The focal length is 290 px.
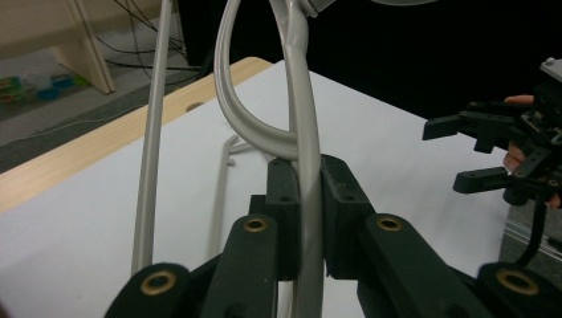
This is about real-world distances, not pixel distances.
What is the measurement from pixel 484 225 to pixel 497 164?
15.2cm

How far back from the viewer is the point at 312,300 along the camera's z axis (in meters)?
0.08

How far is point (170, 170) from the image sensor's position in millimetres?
412

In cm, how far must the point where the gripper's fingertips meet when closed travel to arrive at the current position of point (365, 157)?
37.8

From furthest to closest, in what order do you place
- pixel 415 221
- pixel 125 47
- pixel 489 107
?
1. pixel 125 47
2. pixel 415 221
3. pixel 489 107

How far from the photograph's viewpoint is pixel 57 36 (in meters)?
1.38

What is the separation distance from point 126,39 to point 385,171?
2249 mm

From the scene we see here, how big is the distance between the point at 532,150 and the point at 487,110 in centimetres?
6.6

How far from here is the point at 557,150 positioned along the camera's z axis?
10.22 inches

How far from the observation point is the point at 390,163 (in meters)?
0.46

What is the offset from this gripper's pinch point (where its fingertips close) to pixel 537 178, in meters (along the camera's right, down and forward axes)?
(0.218, 0.011, 0.139)

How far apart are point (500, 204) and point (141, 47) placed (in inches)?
86.81

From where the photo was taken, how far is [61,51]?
1.63 metres

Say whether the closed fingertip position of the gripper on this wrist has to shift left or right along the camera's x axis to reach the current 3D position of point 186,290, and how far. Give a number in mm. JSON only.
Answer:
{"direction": "left", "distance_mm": 28}

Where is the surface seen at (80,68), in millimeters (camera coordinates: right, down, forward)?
(-1131, -512, 1614)

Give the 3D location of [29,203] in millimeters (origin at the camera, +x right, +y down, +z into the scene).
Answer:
(-310, 56, 353)

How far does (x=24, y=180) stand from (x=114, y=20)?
145.4 cm

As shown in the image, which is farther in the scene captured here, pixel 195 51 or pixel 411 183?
pixel 195 51

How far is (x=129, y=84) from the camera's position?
1.70m

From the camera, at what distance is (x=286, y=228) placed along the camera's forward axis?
2.91 inches

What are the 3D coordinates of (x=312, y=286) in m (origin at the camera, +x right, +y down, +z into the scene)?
(0.009, 0.037, 0.082)

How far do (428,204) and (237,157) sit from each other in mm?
287

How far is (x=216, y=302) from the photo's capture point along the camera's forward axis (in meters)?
0.05

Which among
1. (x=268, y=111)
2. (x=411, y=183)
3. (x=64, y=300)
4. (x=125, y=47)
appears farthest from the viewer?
(x=125, y=47)

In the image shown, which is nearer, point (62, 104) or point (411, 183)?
point (411, 183)

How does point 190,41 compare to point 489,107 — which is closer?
point 489,107

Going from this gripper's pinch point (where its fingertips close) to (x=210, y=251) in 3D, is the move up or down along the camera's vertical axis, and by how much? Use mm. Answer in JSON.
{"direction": "down", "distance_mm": 100}
